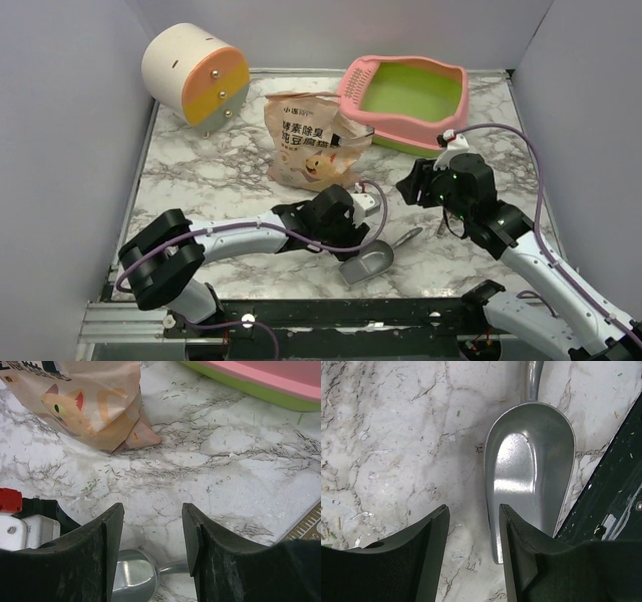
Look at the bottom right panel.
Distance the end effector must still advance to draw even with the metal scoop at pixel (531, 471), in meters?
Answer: 0.056 meters
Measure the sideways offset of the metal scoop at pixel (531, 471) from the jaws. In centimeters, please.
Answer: right by 5.7 centimeters
